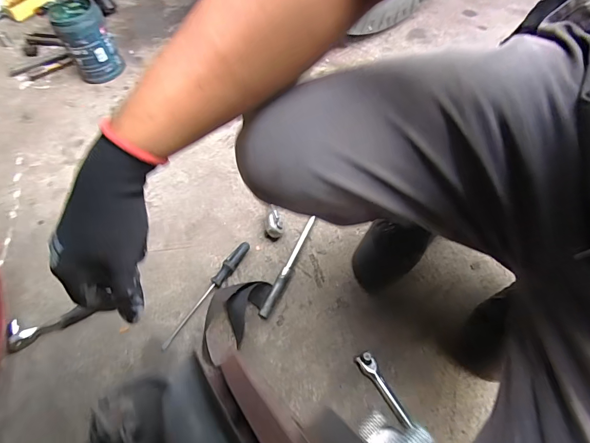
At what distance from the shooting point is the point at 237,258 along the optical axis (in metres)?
0.684

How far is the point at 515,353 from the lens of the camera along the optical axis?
1.334 ft

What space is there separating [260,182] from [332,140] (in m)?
0.072

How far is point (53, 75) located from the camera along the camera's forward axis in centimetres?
103.6

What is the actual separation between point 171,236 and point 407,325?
49.9 cm

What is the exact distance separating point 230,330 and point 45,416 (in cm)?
33.0

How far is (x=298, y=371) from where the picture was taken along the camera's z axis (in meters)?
0.605

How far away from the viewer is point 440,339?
62.5cm

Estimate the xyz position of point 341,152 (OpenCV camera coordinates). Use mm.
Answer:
(39, -59, 307)

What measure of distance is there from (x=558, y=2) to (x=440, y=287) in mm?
453

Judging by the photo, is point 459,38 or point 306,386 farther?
point 459,38

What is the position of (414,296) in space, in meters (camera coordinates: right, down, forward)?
(0.220, 0.139, 0.674)

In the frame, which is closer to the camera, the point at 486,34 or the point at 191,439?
the point at 191,439

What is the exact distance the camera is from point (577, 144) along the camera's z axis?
0.323 m

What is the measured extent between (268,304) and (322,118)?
42.2 centimetres

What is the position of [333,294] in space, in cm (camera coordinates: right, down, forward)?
(7.1, 13.8, 67.3)

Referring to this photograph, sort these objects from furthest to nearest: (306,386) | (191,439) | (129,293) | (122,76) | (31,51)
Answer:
1. (31,51)
2. (122,76)
3. (306,386)
4. (129,293)
5. (191,439)

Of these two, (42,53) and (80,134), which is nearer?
(80,134)

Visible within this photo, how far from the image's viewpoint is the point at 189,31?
0.805ft

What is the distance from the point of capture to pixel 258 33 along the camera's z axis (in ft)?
0.800

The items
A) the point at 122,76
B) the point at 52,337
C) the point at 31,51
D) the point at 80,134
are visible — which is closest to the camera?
the point at 52,337

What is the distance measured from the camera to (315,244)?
724 mm

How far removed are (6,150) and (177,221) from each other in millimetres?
522
